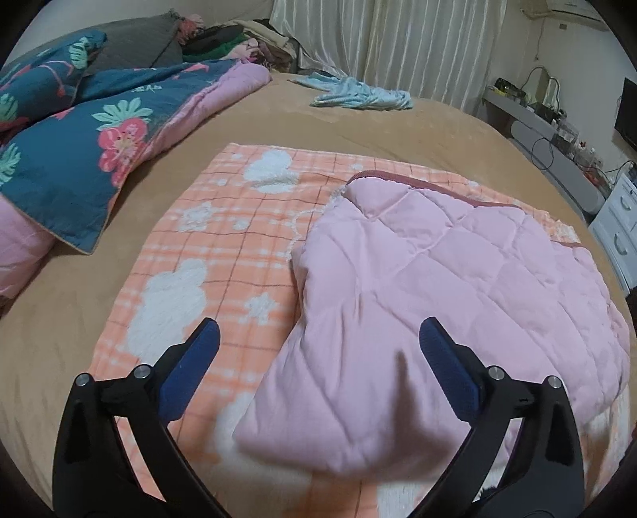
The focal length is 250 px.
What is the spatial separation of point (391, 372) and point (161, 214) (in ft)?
1.248

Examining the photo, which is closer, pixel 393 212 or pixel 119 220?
pixel 393 212

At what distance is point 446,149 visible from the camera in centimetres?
59.9

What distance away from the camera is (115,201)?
13.41 inches

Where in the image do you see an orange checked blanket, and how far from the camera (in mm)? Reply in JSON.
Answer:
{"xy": [223, 223], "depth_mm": 321}

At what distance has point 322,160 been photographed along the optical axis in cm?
45.0

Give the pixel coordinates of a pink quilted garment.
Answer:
[418, 287]

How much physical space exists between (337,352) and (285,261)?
16.1 centimetres

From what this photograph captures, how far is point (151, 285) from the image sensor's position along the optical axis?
0.812ft

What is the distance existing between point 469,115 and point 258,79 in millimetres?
1224

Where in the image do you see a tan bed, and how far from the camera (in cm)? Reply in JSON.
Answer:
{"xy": [339, 124], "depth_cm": 61.5}

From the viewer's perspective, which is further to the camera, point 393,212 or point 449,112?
point 449,112

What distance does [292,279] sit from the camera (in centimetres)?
27.2

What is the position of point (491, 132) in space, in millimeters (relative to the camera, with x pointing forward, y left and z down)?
(959, -938, -653)

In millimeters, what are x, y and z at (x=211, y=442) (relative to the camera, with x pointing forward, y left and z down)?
(145, 90, 158)

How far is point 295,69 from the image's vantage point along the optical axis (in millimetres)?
1783

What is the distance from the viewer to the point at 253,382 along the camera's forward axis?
0.628 feet

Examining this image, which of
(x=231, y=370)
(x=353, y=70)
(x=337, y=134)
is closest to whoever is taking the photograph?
(x=231, y=370)

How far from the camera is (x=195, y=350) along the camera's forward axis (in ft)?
0.283

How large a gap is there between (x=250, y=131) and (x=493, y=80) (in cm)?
279.9

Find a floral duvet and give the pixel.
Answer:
(80, 159)
